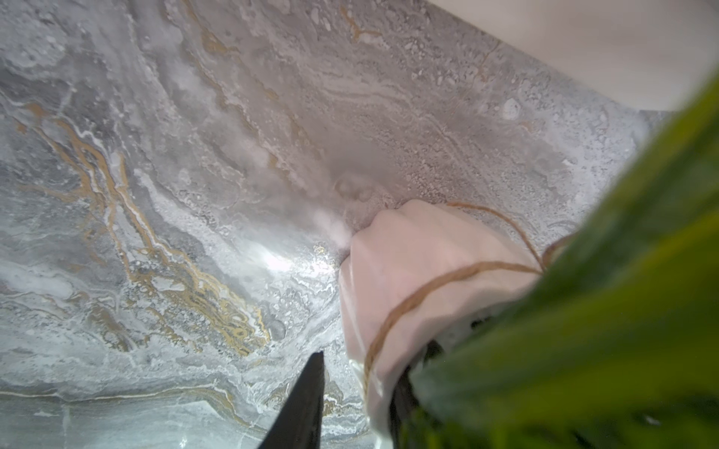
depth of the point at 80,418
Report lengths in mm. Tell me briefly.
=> It's 156 millimetres away.
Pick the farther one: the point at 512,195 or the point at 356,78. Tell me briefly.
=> Looks like the point at 512,195.
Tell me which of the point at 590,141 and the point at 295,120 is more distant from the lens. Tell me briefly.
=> the point at 590,141
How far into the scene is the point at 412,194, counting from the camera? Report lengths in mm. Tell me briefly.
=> I'd estimate 144 millimetres.
